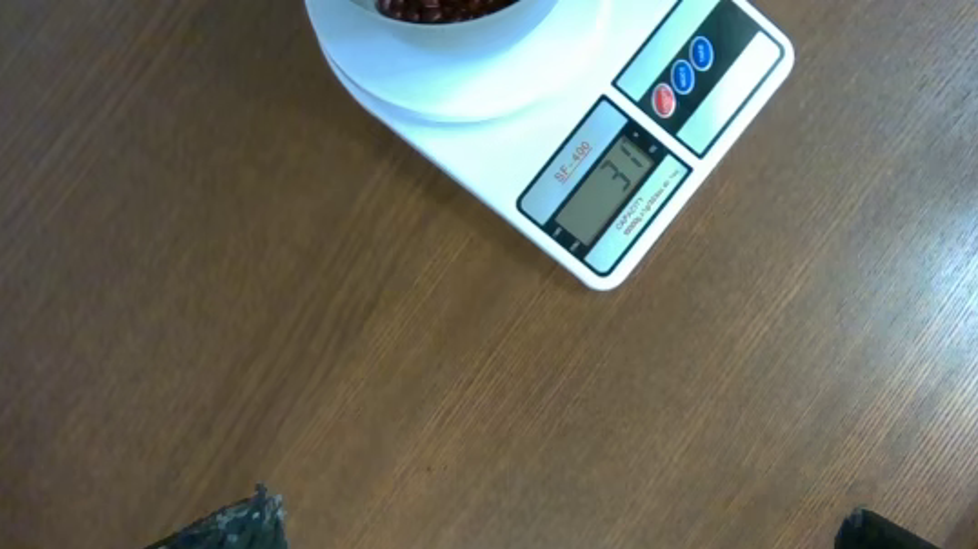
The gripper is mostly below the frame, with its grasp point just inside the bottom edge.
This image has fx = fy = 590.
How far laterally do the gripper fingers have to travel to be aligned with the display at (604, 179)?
right: 1.8 centimeters
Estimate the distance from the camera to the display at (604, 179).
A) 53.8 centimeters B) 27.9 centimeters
B
